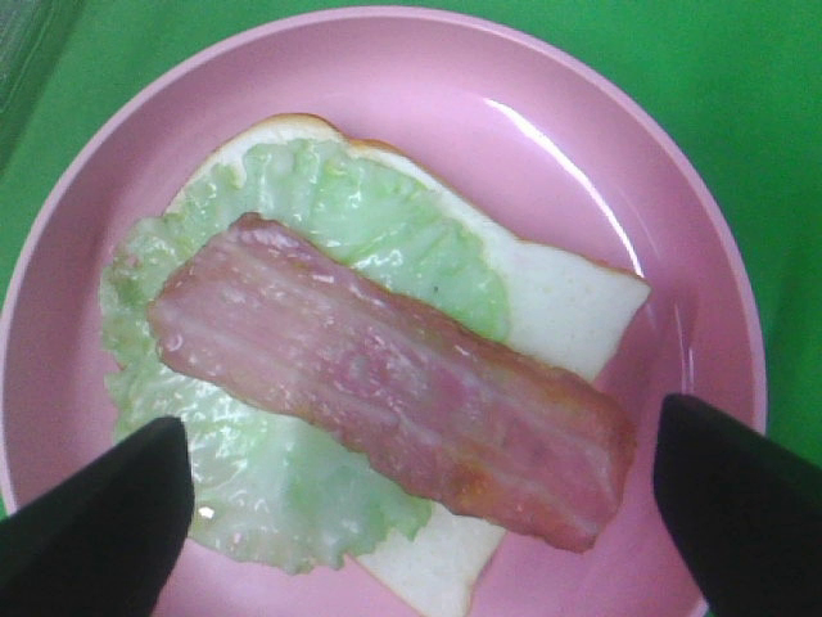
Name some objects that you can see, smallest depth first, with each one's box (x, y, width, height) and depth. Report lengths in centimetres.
1. bacon slice: [149, 213, 485, 338]; 16.9 cm
2. green lettuce leaf: [100, 139, 409, 433]; 17.3 cm
3. white bread slice: [193, 114, 457, 503]; 17.9 cm
4. pink plate: [0, 8, 765, 609]; 20.1 cm

